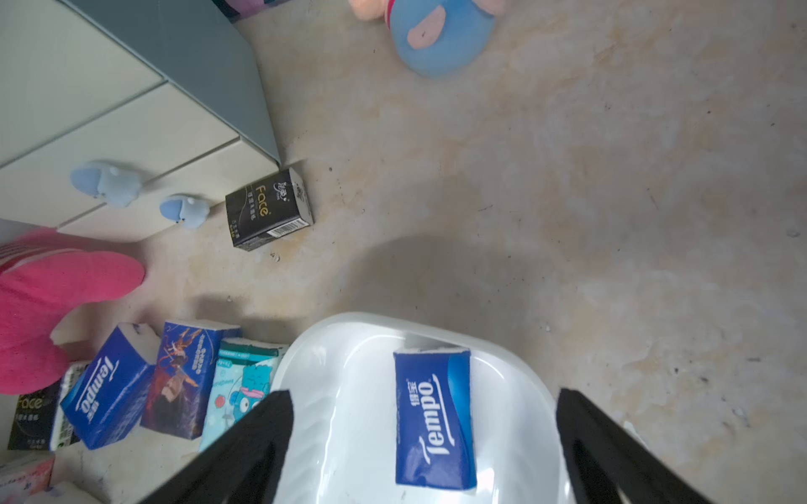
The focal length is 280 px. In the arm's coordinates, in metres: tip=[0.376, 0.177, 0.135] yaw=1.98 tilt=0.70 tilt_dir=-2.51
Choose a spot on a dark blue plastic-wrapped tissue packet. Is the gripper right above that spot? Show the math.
Dark blue plastic-wrapped tissue packet: at (433, 373)
Going straight down, the gripper lands at: (439, 365)
Error right in the image: about -0.004 m
Error up in the image: about -0.005 m
Image right, in the arm's axes = (cos(yaw), sin(yaw)) = (cos(1.98), sin(1.98)) = (-0.398, 0.917)
Image up, in the arm's axes = (-sin(yaw), cos(yaw)) = (-0.917, -0.398)
Move = error right * image right + error up * image up = -0.004 * (-0.398, 0.917) + (-0.005) * (-0.917, -0.398) = (0.006, -0.002) m
Target = tip + move = (0.376, 0.177) + (0.006, -0.002) = (0.382, 0.175) m
Length of the move = sqrt(0.006^2 + (-0.002)^2) = 0.006 m
Lined up (within 0.02 m)? 0.006 < 0.02, so yes
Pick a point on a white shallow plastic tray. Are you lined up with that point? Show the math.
White shallow plastic tray: at (337, 366)
Going straight down, the gripper lands at: (439, 365)
Error right in the image: about -0.080 m
Error up in the image: about -0.008 m
Image right, in the arm's axes = (cos(yaw), sin(yaw)) = (cos(1.98), sin(1.98)) = (-0.398, 0.917)
Image up, in the arm's axes = (-sin(yaw), cos(yaw)) = (-0.917, -0.398)
Move = error right * image right + error up * image up = -0.080 * (-0.398, 0.917) + (-0.008) * (-0.917, -0.398) = (0.039, -0.070) m
Target = tip + move = (0.376, 0.177) + (0.039, -0.070) = (0.415, 0.107) m
Length of the move = sqrt(0.039^2 + (-0.070)^2) = 0.080 m
Lined up (within 0.02 m)? 0.080 >= 0.02, so no
